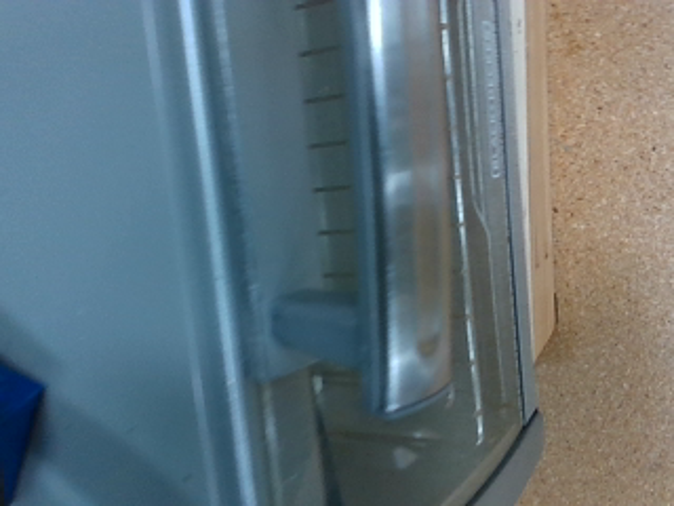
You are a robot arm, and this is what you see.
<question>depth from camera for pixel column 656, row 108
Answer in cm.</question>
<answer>32.7cm</answer>
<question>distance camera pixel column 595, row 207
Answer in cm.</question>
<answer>34.7cm</answer>
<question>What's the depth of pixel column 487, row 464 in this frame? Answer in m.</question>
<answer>0.253m</answer>
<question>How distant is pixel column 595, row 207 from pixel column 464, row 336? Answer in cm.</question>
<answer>13.9cm</answer>
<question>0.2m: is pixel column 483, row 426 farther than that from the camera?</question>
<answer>Yes</answer>
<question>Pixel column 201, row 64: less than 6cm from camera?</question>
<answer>No</answer>
